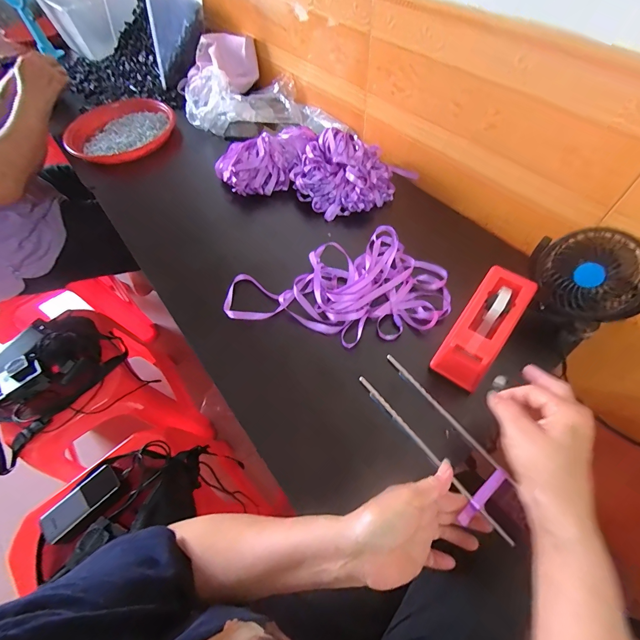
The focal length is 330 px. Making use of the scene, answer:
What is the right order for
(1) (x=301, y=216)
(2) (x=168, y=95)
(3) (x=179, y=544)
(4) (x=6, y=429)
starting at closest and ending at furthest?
(3) (x=179, y=544) → (1) (x=301, y=216) → (4) (x=6, y=429) → (2) (x=168, y=95)

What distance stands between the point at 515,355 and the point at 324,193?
16.14 inches

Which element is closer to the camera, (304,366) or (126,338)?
(304,366)

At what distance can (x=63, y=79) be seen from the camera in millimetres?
848

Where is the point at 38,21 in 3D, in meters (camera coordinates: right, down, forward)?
(-0.844, -0.896, 1.002)

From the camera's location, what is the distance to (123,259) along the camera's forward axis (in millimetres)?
1069

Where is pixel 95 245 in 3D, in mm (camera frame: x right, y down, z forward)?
(-657, -217, 977)

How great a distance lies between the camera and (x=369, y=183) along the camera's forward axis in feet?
1.941

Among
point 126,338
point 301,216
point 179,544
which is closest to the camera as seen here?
point 179,544

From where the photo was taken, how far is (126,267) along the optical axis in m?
1.120

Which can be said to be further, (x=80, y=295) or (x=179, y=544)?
(x=80, y=295)

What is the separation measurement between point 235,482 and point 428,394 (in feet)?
2.423

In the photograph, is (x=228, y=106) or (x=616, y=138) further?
(x=228, y=106)

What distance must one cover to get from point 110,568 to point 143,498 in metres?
0.357

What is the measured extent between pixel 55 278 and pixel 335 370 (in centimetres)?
94.3

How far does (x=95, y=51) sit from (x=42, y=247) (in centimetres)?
58.8

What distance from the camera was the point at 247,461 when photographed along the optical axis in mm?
1092

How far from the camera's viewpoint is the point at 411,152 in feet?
2.070

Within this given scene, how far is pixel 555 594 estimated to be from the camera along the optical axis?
0.246m

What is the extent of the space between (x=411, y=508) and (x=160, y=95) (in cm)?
105.2

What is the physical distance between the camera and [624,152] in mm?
386

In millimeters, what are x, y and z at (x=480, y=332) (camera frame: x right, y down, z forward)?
(192, 15, 398)

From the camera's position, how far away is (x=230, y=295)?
1.694 ft
